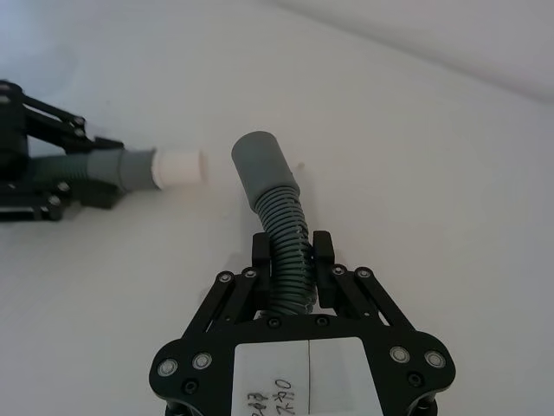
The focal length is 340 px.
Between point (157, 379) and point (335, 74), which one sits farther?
point (335, 74)

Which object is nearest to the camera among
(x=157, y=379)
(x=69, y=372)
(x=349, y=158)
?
(x=157, y=379)

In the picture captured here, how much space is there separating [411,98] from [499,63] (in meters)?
0.067

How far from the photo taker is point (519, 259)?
0.160 meters

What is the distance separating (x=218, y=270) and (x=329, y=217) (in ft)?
0.199

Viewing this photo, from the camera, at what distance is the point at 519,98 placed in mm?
202

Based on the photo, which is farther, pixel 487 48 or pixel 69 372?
pixel 487 48

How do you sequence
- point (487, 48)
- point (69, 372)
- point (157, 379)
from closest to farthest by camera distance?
point (157, 379) → point (69, 372) → point (487, 48)

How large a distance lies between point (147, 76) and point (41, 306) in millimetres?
147

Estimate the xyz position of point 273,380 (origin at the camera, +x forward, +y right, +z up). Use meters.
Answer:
(0.093, -0.002, -0.047)

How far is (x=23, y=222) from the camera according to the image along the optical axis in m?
0.175

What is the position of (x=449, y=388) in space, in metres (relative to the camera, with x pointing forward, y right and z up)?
(0.137, 0.070, -0.074)

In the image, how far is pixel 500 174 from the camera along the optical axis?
0.180 meters

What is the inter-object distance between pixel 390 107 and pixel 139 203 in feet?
0.501

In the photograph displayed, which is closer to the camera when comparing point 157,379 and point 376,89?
point 157,379

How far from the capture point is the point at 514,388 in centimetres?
13.7

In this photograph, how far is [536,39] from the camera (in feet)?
0.730

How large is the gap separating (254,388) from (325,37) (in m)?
0.218

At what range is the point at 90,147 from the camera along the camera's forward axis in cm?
18.0

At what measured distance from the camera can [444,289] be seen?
15.5 cm

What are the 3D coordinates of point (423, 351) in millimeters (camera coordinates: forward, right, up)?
(102, 44, -44)

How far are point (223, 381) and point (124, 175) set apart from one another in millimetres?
121

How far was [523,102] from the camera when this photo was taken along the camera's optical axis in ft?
0.658
